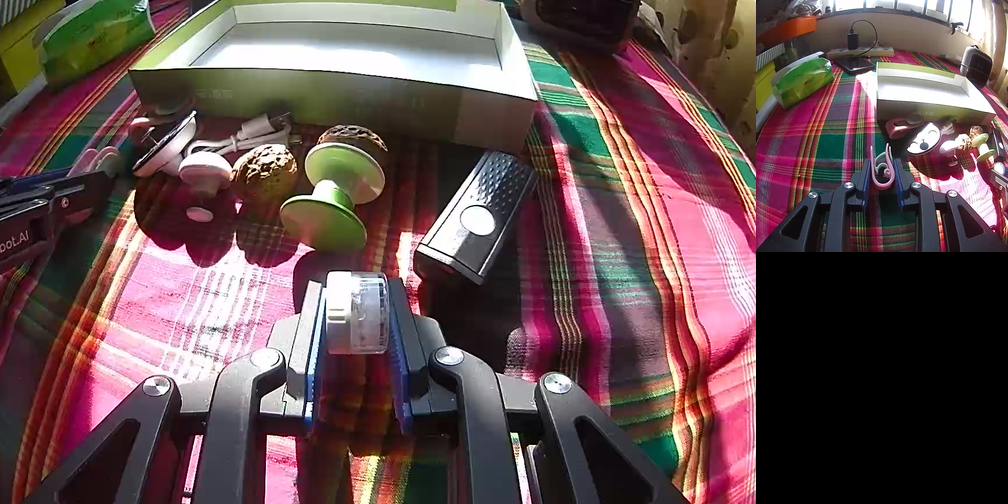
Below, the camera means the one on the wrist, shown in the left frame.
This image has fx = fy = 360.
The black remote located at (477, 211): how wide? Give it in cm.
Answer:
2.5 centimeters
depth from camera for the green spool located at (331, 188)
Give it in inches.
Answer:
5.1 inches
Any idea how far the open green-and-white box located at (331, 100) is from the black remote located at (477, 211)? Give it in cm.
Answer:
9.2 centimeters
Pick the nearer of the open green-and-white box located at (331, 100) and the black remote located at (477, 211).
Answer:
the black remote
